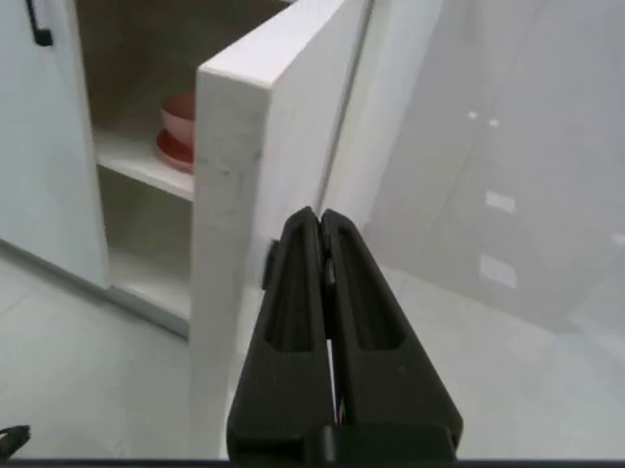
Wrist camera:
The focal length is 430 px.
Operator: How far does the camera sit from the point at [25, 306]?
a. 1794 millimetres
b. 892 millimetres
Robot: b
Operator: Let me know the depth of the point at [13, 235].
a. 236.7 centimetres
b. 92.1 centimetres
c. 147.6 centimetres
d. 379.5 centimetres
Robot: b
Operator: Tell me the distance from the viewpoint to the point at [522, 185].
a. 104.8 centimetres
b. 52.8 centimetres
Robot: a
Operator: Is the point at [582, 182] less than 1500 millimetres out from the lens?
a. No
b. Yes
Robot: b
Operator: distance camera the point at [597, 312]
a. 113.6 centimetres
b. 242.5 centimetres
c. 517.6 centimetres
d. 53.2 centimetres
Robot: a
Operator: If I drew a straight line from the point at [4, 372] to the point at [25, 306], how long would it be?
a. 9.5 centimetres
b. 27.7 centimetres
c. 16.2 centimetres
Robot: c
